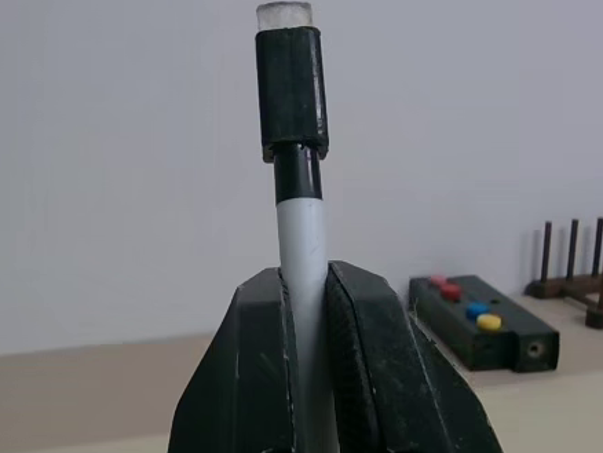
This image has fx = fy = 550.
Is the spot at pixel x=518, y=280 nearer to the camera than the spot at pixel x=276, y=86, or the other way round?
The spot at pixel x=276, y=86, by the look of it.
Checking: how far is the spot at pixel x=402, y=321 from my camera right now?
Approximately 7.6 cm.
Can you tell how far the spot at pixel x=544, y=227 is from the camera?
Roughly 69.0 cm.
